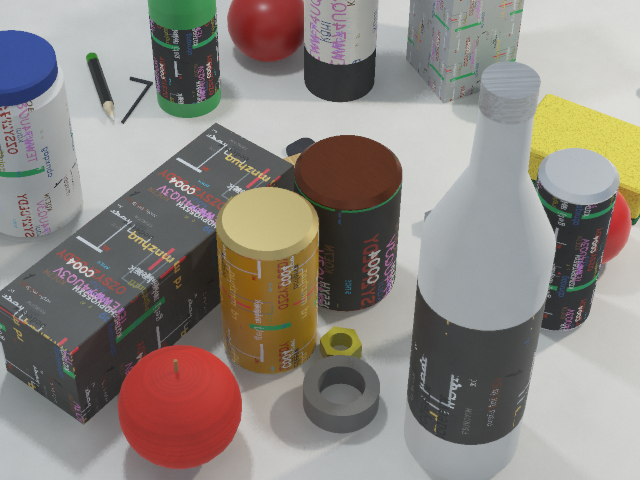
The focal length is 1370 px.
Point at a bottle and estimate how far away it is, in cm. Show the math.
Location: (481, 293)
Opposite edges: (419, 264), (549, 276)
Size in pixels = √((549 - 419)² + (276 - 264)²) = 131 px
True size ≈ 7.3 cm
Distance from the camera = focal length · true size / size in pixels = 1370 · 7.3 / 131 = 76.3 cm
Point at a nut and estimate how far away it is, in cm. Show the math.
Location: (340, 339)
Opposite edges: (320, 341), (360, 342)
Size in pixels = √((360 - 320)² + (342 - 341)²) = 40 px
True size ≈ 2.8 cm
Distance from the camera = focal length · true size / size in pixels = 1370 · 2.8 / 40 = 95.9 cm
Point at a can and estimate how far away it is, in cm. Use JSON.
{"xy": [578, 229], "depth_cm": 89.2}
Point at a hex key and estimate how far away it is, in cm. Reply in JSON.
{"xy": [139, 98], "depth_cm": 114.0}
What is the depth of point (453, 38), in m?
1.10
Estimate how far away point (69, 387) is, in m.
0.89
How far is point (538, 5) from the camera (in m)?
1.24
